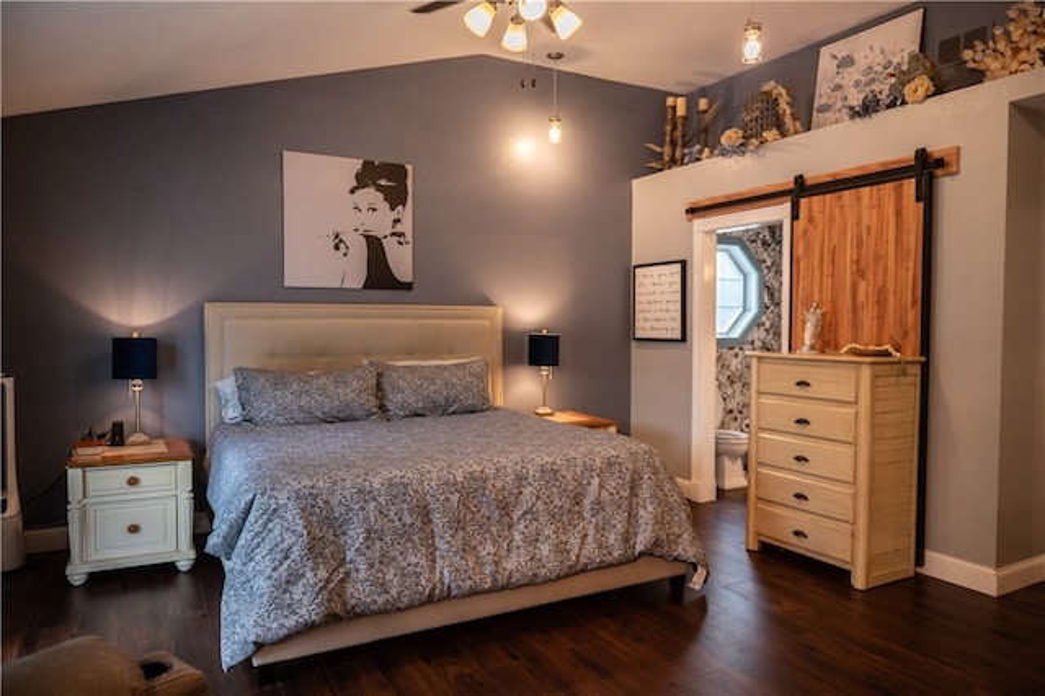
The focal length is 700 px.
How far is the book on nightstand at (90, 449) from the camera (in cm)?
360.4
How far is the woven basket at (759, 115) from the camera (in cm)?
452.3
